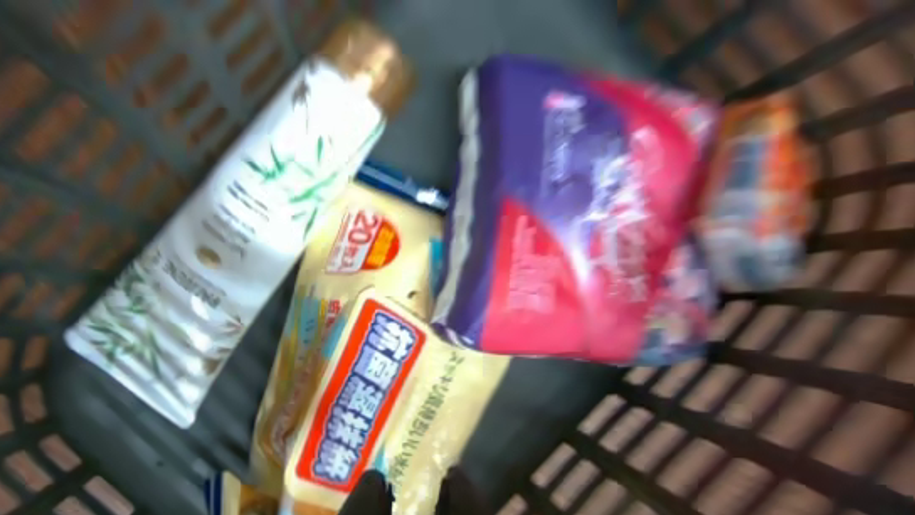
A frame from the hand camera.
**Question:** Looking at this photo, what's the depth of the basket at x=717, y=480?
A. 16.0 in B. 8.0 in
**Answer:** B

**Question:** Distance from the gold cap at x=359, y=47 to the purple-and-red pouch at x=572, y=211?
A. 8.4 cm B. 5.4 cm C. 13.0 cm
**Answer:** C

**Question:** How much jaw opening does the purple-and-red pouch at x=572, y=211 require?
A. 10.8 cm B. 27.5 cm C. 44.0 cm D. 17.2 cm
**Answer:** A

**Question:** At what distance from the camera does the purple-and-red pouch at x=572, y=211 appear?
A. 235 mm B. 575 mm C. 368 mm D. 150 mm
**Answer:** A

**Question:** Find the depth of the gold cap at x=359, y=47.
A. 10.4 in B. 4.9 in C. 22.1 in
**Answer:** A

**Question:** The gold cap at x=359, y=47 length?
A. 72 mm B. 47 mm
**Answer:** B

